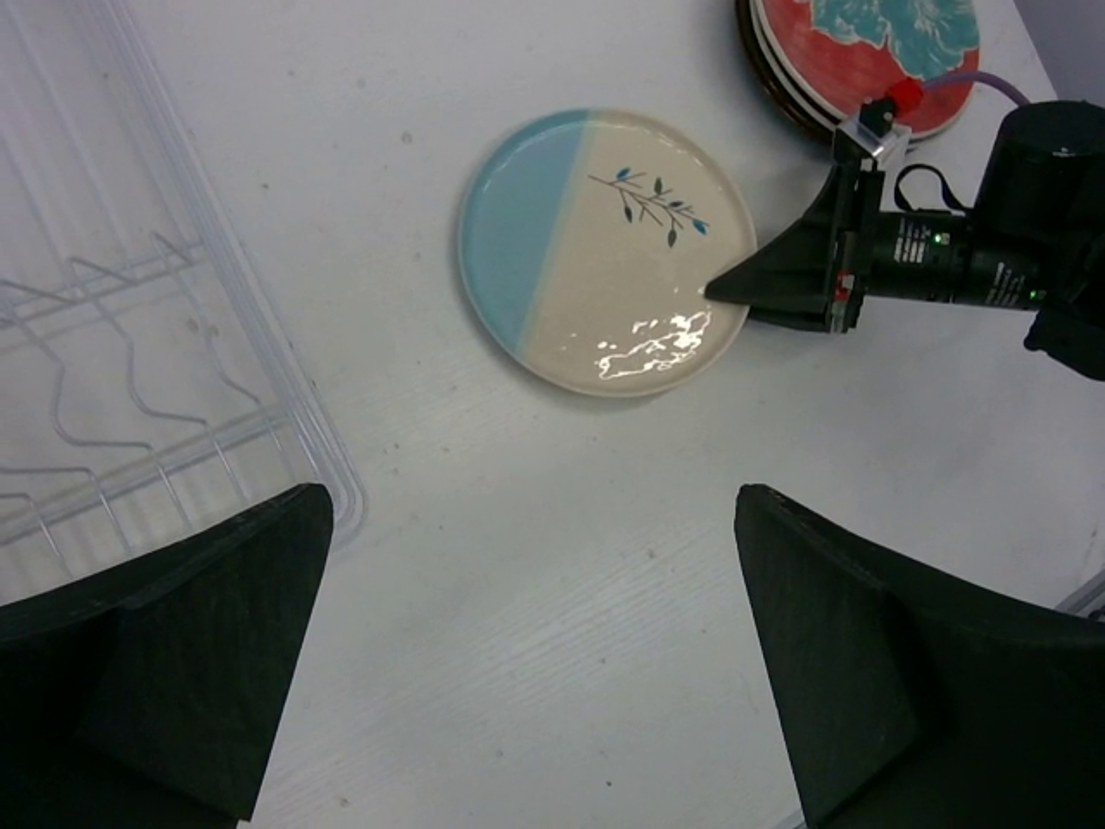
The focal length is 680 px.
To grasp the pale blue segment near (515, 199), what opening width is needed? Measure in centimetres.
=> roughly 6.4 cm
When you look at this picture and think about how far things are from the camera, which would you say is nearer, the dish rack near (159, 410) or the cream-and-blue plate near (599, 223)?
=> Looks like the dish rack.
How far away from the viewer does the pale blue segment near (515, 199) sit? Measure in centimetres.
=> I'd say 46.5 cm.
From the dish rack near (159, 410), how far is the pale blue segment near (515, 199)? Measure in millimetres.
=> Looks like 260 mm.
